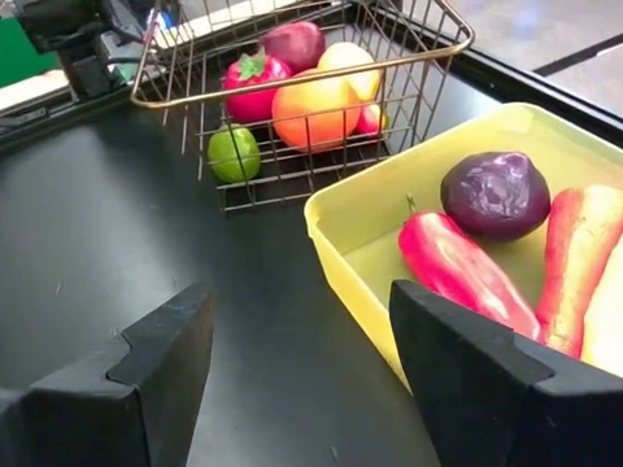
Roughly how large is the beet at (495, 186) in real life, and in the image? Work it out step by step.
Real size ~ 5.9 cm
Endpoints: (495, 152), (495, 241)
Size in the image = 241 - 152 = 89 px
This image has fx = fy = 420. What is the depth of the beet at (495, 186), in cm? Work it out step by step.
Distance = focal length * real size / size in the image = 420 * 5.9 / 89 = 27.8 cm
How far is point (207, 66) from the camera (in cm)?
54.6
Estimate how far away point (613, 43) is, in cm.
189.8
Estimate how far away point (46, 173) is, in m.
0.447
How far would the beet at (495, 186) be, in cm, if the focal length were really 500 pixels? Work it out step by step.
Distance = focal length * real size / size in the image = 500 * 5.9 / 89 = 33.1 cm
